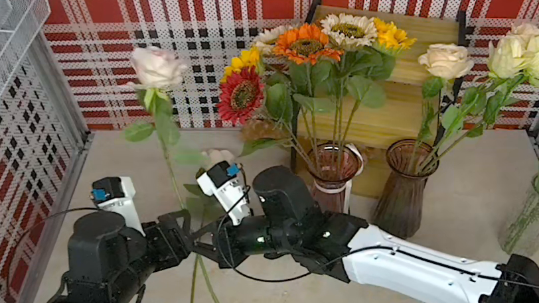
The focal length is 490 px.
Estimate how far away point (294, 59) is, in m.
0.73
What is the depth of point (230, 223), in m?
0.69
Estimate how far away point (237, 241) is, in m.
0.70
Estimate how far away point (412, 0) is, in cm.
101.2
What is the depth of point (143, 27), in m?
1.06
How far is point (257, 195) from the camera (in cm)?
63.9
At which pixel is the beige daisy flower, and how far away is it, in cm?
(354, 34), 74.9 cm
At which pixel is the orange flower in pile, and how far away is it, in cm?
(304, 46), 75.2 cm
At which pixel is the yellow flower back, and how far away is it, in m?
(251, 56), 0.754 m
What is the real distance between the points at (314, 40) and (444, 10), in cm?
41.1
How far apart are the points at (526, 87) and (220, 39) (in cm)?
74.4
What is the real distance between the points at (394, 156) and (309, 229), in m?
0.34
